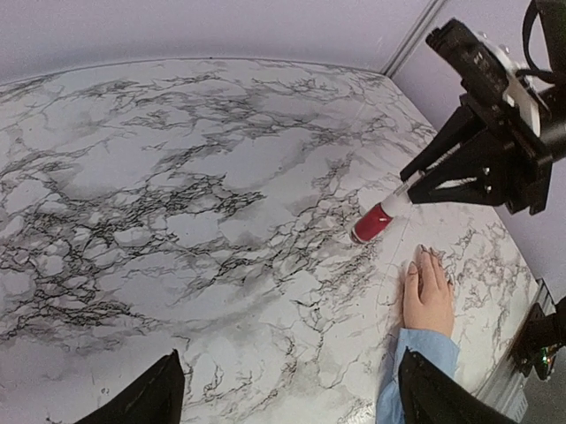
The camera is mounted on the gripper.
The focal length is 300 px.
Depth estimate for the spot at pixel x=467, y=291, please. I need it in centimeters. 41.6 centimeters
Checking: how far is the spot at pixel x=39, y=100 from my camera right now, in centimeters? 30.9 centimeters
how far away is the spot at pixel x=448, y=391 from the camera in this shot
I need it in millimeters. 65 millimeters
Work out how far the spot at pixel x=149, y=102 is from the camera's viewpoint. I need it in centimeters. 38.1 centimeters
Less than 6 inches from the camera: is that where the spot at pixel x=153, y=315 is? no
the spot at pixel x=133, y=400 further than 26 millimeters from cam yes
